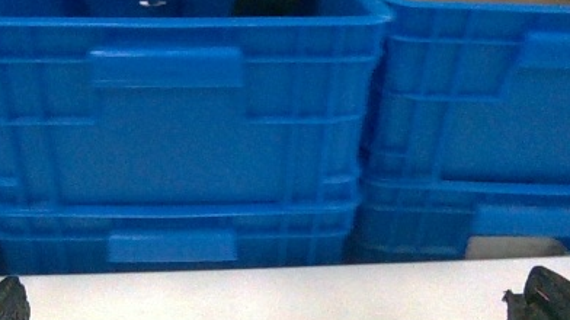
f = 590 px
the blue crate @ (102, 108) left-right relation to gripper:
Left
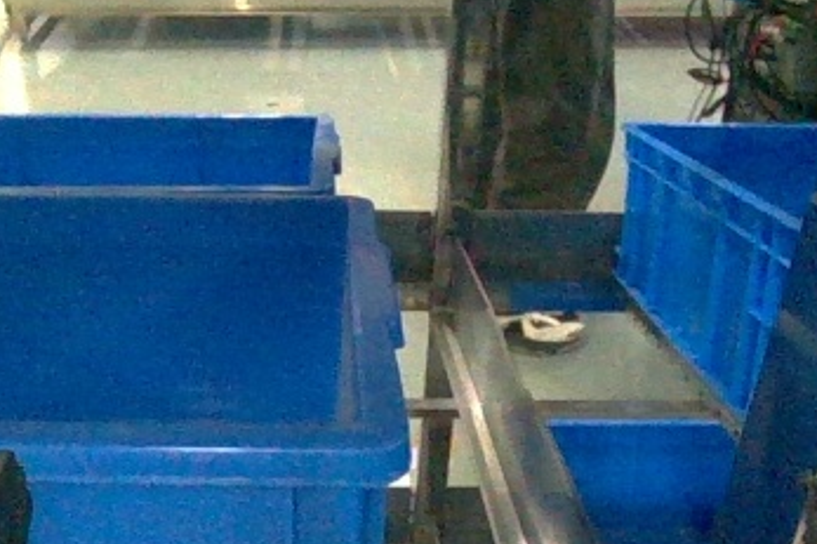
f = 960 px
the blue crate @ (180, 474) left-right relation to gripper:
Left
